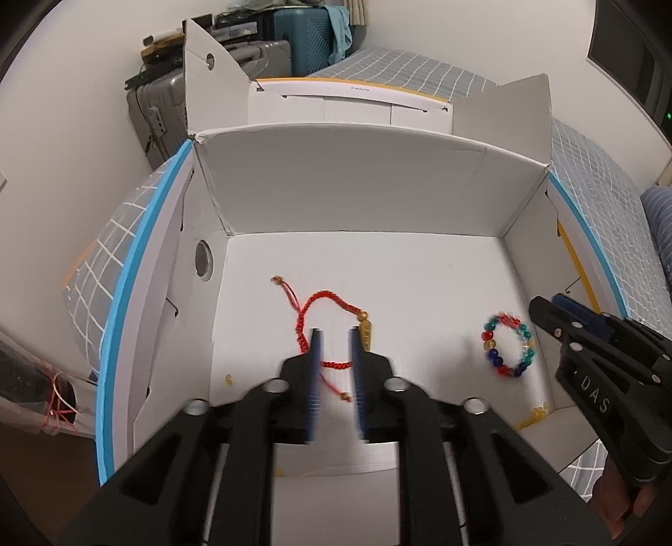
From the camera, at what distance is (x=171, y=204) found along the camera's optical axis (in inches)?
5.12

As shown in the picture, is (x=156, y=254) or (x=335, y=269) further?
(x=335, y=269)

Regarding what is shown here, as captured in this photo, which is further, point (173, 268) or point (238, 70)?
point (238, 70)

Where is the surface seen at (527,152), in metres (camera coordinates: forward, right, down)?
(0.205, 0.217, -0.138)

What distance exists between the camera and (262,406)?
0.221 ft

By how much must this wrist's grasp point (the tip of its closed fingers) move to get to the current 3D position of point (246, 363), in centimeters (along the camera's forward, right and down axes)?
(5.7, -6.9, 3.4)

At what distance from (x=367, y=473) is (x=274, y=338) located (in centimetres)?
13.1

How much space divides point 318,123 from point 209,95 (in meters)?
0.115

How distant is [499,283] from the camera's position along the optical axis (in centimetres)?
23.9

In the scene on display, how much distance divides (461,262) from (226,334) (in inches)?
9.40

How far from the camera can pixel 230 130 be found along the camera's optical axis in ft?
0.493

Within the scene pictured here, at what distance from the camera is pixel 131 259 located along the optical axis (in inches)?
3.80

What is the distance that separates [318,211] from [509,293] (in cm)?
21.9

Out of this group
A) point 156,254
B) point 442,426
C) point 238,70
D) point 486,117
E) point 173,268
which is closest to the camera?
point 442,426

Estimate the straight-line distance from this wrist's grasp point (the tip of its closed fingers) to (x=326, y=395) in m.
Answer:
0.073

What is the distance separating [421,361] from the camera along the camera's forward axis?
0.196m

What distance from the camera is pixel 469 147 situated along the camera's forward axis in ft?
0.564

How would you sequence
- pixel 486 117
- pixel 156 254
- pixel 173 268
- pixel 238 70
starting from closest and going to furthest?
pixel 156 254 → pixel 173 268 → pixel 238 70 → pixel 486 117

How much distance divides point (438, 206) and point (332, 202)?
0.104 meters

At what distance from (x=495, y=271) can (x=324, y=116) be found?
1.051ft

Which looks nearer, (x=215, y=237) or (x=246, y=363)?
(x=246, y=363)

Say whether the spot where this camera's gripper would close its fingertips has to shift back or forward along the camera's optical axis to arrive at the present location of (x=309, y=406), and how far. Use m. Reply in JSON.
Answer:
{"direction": "back", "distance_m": 0.057}

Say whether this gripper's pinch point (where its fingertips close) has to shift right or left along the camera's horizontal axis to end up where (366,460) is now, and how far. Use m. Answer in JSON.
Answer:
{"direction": "right", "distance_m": 0.024}

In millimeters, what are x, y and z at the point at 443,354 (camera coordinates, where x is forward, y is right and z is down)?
(199, 93, 67)

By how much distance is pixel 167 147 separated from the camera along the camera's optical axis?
0.470 meters

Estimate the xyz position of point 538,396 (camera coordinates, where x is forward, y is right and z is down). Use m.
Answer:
(0.173, 0.201, 0.119)

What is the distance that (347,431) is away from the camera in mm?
165
